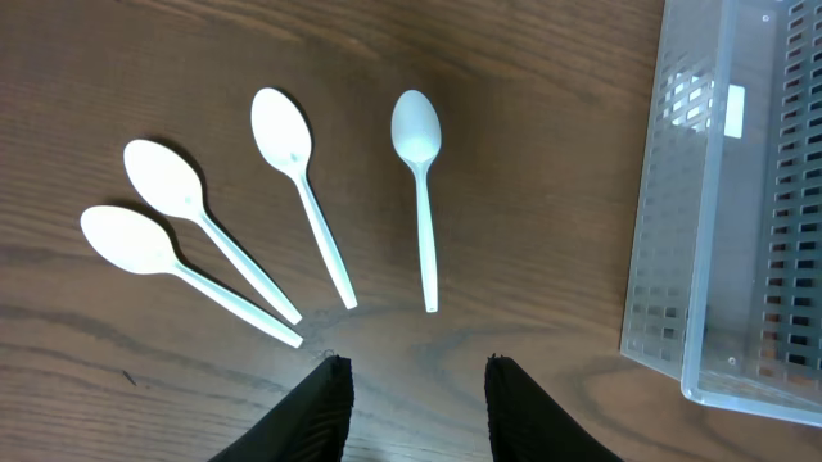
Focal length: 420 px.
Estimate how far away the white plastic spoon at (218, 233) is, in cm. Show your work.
Physical size: about 17.0 cm
Edge pixels: (129, 144), (300, 314)
Size in the image = sqrt((300 - 129)^2 + (314 - 144)^2) = 241 px
Distance from the camera = focal length * physical size / size in the image = 420 * 17.0 / 241 = 29.6 cm
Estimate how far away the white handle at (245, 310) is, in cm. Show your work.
Physical size: about 10.2 cm
Edge pixels: (174, 268), (300, 343)
Size in the image = sqrt((300 - 174)^2 + (343 - 268)^2) = 147 px
Distance from the camera = focal length * physical size / size in the image = 420 * 10.2 / 147 = 29.1 cm
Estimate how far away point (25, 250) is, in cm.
28.7
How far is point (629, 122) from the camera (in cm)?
33.6
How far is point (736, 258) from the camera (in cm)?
32.7
